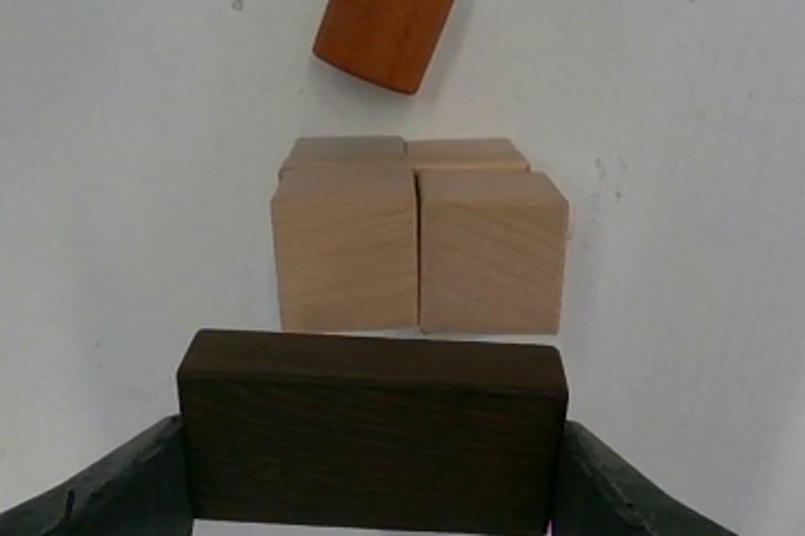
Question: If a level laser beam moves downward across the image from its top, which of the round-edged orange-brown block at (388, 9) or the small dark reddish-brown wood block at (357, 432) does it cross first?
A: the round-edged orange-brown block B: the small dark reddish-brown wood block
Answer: A

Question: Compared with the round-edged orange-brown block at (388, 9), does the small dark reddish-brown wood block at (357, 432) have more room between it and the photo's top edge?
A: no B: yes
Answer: B

